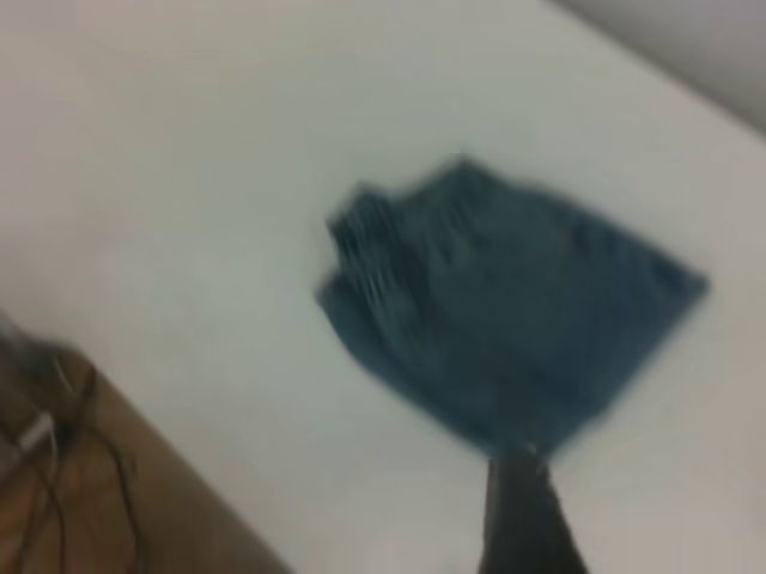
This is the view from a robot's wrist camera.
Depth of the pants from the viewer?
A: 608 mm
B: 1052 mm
A
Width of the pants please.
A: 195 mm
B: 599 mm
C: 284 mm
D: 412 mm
C
